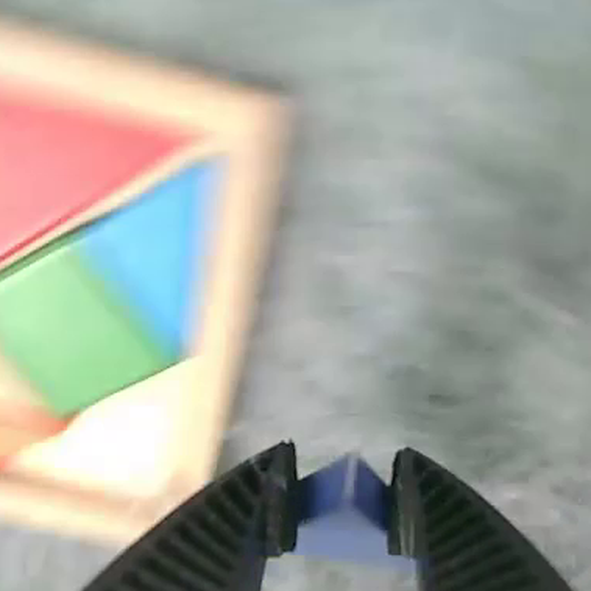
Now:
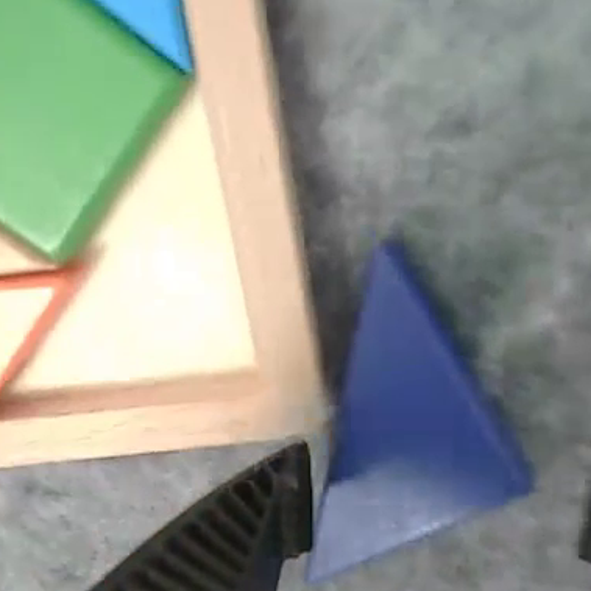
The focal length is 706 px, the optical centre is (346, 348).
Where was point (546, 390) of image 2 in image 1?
hidden
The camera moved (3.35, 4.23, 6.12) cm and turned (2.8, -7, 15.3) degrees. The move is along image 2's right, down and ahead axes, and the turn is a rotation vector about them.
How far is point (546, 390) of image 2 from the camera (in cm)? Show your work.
In image 1: hidden, so can't triangulate
Estimated depth ≈ 13.0 cm
